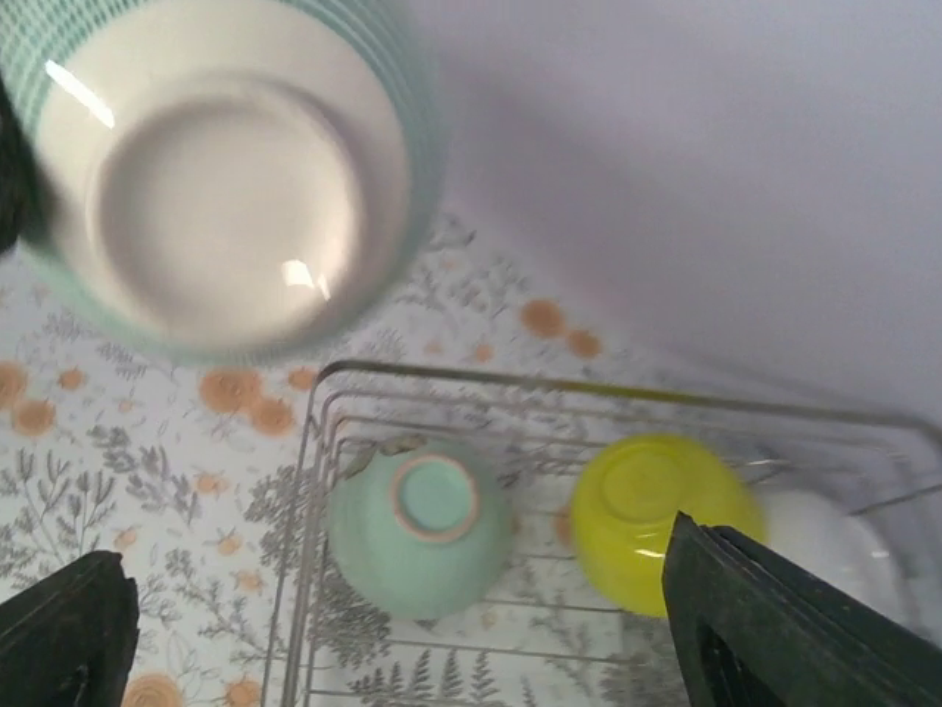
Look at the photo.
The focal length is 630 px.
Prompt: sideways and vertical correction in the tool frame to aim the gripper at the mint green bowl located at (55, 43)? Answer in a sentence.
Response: It's 0.058 m to the left and 0.074 m up in the gripper's frame.

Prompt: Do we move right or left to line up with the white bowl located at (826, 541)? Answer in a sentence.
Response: I'd say right.

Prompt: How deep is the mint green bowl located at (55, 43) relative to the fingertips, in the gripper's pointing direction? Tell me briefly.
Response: 0.044 m ahead.

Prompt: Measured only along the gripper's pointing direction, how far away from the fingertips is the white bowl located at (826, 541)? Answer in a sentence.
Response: That'd be 0.209 m.

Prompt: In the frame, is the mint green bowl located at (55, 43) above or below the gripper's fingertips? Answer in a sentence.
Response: In the frame, the mint green bowl located at (55, 43) is above the gripper's fingertips.

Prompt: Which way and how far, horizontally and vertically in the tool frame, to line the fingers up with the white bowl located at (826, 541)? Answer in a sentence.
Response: Aligning the claw with the white bowl located at (826, 541) in the gripper frame takes 0.240 m to the right and 0.171 m down.

